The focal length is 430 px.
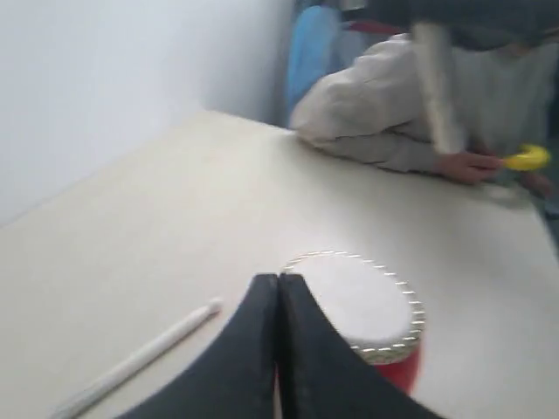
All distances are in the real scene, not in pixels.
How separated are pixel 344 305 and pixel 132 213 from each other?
0.36m

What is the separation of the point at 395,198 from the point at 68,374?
21.75 inches

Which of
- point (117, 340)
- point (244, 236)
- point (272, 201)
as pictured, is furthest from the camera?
point (272, 201)

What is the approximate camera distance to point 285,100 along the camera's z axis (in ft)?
4.88

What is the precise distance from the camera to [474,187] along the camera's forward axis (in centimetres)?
83.2

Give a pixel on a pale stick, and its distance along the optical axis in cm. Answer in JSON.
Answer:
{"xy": [141, 361], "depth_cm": 39.4}

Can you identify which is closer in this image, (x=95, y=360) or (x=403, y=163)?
(x=95, y=360)

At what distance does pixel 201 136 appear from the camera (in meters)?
0.85

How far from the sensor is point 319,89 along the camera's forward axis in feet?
2.72

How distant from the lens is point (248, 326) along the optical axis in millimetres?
87

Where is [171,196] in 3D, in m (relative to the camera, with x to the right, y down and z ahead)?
(-0.159, 0.010, 0.644)

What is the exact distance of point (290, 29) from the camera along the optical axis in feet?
4.60

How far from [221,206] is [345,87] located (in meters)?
0.33

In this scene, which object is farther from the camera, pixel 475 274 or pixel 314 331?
pixel 475 274

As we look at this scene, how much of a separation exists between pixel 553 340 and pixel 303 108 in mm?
560

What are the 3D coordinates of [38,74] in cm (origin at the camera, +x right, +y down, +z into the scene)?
(-29.2, -14.1, 53.0)

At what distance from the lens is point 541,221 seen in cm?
75.1

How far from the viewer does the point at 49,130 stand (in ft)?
1.86
